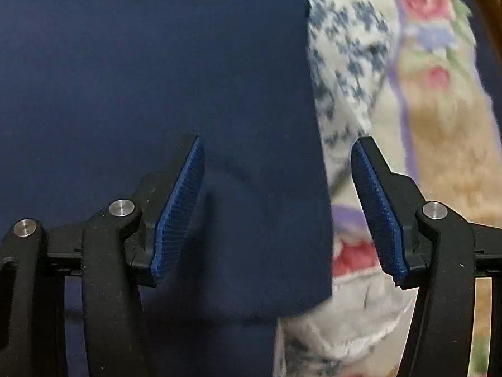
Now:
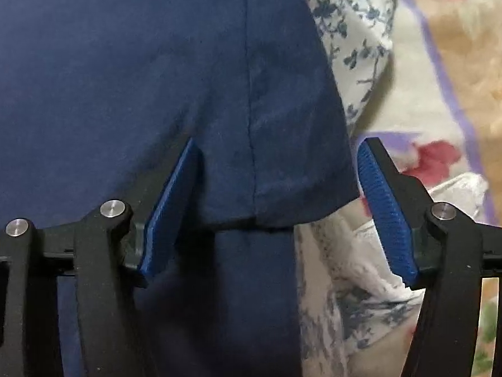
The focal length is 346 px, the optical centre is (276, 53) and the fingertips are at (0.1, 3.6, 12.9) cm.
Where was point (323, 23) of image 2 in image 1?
[314, 104]
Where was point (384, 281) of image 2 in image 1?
[323, 340]
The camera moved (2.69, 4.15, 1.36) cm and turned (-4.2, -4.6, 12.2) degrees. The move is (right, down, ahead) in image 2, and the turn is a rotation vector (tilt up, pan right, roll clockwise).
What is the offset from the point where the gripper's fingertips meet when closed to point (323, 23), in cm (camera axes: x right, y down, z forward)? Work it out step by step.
Same point in image 1: (314, 104)
Lens distortion: small
With the camera's turn undone = (314, 104) rotated by (4.2, 4.6, -12.2) degrees = (349, 67)
Shift in y = 67 - 23 = 44 px
Pixels from centre = 67 - 53 = 14 px
Depth = (focal length * move down - pixels from centre * move ahead) / shift = (346 * 4.15 - 14 * 1.36) / 44 = (1435.9 - 19.04) / 44 = 1416.86 / 44 = 32.2 cm
Right of the camera = (x - centre x) * depth / focal length = (323 - 276) * 32.2 / 346 = 4.4 cm
Down from the camera = (y - centre y) * depth / focal length = (23 - 53) * 32.2 / 346 = -2.8 cm
Offset = (right, down, depth) - fingertips = (4.4, -2.8, 32.2) - (0.1, 3.6, 12.9) = (4.3, -6.4, 19.3) cm
Between the fingers? no
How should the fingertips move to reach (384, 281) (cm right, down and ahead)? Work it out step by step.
Same point in image 1: (323, 340)
Lens distortion: too large to triangulate
Depth by eye ~ 25.8 cm
Right of the camera ~ 10.0 cm
Down from the camera ~ 21.1 cm
Offset = (right, down, depth) - fingertips = (10.0, 21.1, 25.8) - (0.1, 3.6, 12.9) = (9.9, 17.5, 12.9) cm
Between the fingers? no
